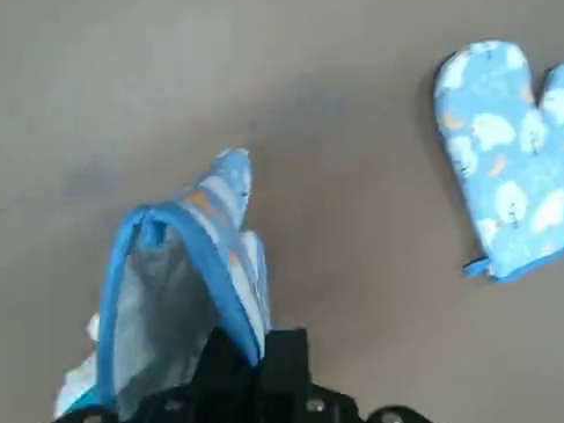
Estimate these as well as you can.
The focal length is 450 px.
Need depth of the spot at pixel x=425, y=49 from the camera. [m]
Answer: 0.446 metres.
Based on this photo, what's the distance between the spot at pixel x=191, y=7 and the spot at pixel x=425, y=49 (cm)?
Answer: Roughly 23.0 centimetres.
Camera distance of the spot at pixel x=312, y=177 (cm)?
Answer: That's 45.4 centimetres.
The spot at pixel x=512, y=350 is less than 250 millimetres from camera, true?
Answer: Nope.
